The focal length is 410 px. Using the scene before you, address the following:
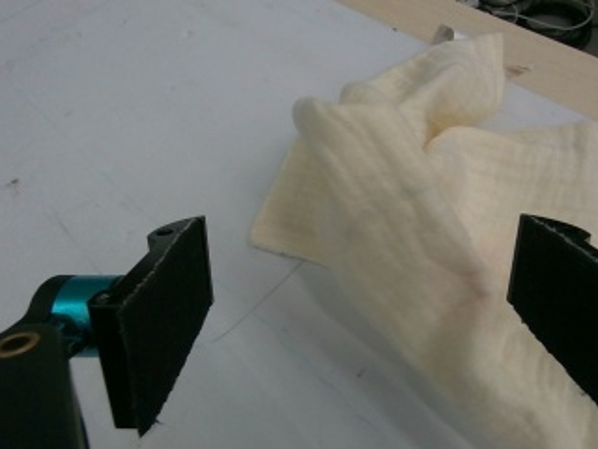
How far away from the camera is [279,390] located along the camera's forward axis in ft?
0.550

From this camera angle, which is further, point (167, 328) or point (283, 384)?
point (283, 384)

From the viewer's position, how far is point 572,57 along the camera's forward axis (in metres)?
0.248

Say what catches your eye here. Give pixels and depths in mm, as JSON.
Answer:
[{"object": "cloth", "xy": [445, 214], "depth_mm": 130}]

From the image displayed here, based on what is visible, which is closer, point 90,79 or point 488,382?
point 488,382

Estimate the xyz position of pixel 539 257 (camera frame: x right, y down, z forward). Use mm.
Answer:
(55, 7, 90)

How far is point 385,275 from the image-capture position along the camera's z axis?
140mm

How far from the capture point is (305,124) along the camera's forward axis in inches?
5.48

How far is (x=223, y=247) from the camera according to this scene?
205 mm

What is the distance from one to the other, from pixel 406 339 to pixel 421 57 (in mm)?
144

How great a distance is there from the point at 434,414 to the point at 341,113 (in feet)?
0.392

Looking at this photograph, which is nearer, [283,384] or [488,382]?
[488,382]

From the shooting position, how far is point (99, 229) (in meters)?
0.221

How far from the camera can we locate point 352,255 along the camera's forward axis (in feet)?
0.467

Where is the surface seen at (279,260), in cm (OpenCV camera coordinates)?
(-0.9, 1.8, 19.8)

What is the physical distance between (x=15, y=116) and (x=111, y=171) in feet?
0.308

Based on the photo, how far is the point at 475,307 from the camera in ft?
0.456

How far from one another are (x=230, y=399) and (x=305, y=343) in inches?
1.50
